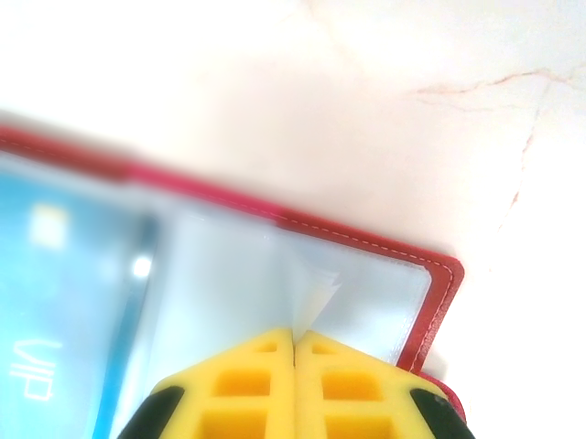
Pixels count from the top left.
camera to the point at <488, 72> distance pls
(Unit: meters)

0.10 m

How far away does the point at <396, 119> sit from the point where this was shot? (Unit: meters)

0.10 m

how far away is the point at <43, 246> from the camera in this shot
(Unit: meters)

0.10 m

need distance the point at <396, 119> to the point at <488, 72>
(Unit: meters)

0.03 m

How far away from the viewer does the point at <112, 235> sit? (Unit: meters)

0.10 m

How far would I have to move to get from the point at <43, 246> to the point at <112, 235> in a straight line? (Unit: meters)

0.02 m

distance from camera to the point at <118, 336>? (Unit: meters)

0.11 m

